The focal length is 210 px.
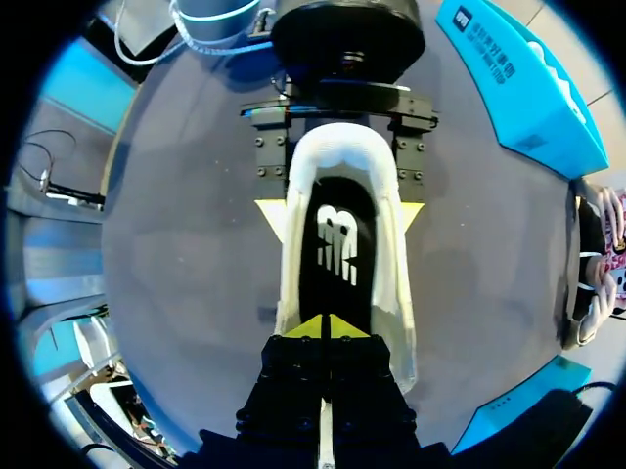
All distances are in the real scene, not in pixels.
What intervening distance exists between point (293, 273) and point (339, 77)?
120 mm

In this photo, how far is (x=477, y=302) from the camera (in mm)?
185

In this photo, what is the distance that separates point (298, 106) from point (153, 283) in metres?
0.26

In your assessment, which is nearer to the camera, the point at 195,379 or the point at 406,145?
the point at 406,145

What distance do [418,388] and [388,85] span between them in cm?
29.6

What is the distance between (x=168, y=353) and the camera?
0.620ft

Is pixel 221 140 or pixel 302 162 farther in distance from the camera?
pixel 221 140

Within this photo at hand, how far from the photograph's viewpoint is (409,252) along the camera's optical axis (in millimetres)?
187

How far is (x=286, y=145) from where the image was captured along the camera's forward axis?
0.12 meters

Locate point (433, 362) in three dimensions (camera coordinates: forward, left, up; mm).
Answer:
(184, -123, -142)

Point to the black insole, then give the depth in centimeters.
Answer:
(336, 245), 15.1 centimeters

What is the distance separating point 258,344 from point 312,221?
14.2 centimetres

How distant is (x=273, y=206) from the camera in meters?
0.13

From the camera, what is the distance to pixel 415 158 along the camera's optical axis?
4.79 inches

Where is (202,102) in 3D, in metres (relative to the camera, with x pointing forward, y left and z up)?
(0.196, 0.170, 0.190)

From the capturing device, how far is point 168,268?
0.628ft

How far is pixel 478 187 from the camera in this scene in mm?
188
